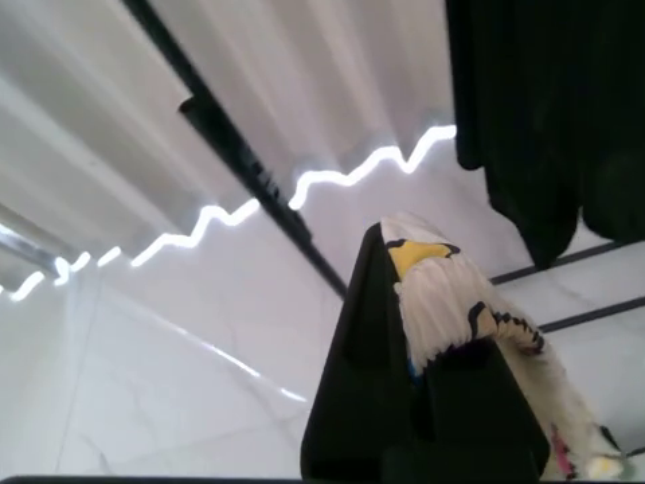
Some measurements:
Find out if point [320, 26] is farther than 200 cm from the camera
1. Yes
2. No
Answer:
2
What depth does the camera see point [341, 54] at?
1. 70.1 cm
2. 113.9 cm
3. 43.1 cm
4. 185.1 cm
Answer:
2
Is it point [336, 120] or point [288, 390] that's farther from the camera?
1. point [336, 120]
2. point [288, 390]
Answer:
1
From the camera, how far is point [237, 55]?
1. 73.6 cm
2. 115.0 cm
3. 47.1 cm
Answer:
2
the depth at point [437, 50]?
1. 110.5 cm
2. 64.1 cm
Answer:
1
